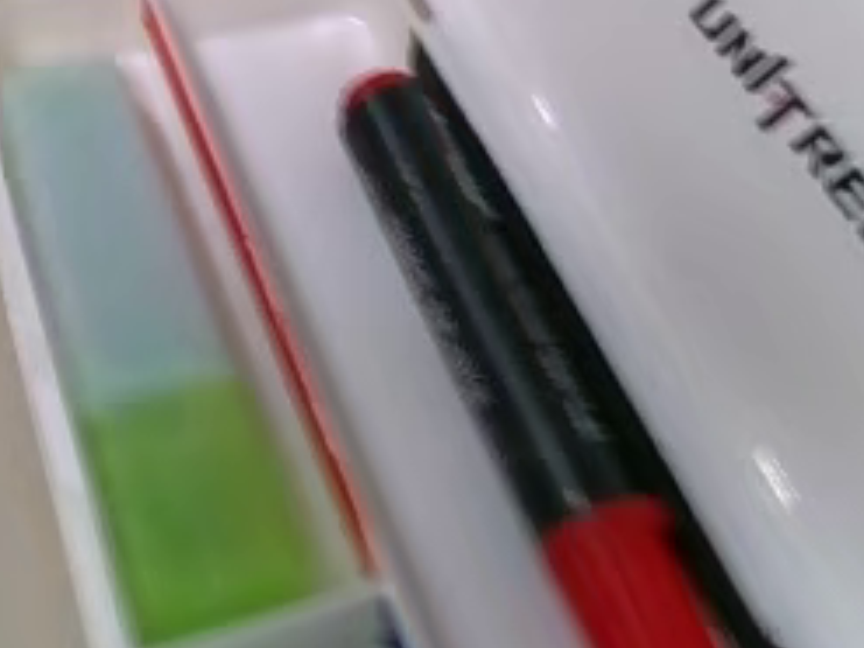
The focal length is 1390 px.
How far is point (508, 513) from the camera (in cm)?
22.0
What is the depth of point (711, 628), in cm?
19.8
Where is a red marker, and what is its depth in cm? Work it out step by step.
Position in the image: (606, 534)
Opposite edges: (488, 438), (588, 388)
Size in pixels = sqrt((588 - 488)^2 + (438 - 388)^2) = 112 px
Real size ≈ 1.7 cm
Distance from the camera = focal length * real size / size in pixels = 1390 * 1.7 / 112 = 21.1 cm
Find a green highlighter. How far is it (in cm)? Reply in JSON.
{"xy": [187, 471], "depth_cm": 21.2}
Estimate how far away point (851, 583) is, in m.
0.196
